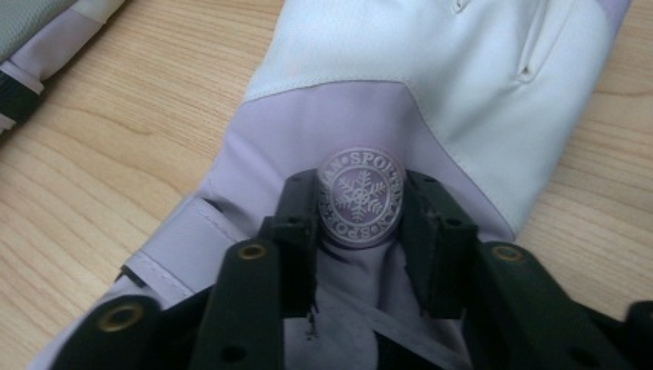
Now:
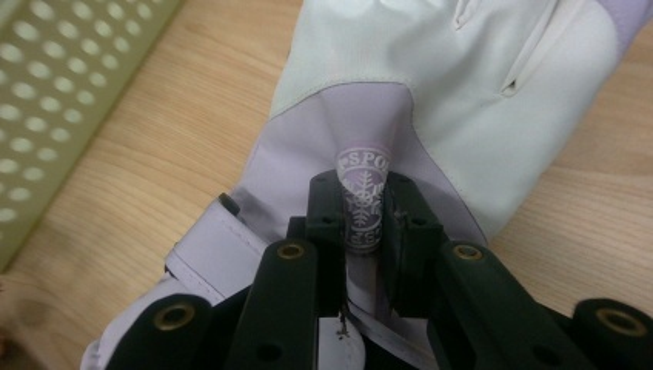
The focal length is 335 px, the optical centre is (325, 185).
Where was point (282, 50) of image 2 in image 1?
out of view
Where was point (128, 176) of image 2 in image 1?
out of view
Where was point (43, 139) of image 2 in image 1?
out of view
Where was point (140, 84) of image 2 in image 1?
out of view
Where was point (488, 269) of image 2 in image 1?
on the gripper
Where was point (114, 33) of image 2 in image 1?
out of view
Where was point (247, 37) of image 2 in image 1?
out of view
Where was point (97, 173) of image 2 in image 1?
out of view
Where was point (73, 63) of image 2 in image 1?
out of view
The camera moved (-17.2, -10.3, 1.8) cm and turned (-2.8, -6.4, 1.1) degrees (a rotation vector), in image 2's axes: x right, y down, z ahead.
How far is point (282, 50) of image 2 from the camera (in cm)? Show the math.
Match in image 1: out of view, so can't triangulate
Estimated depth ≈ 22.7 cm
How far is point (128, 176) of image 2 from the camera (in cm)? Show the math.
Match in image 1: out of view, so can't triangulate
Estimated depth ≈ 22.6 cm
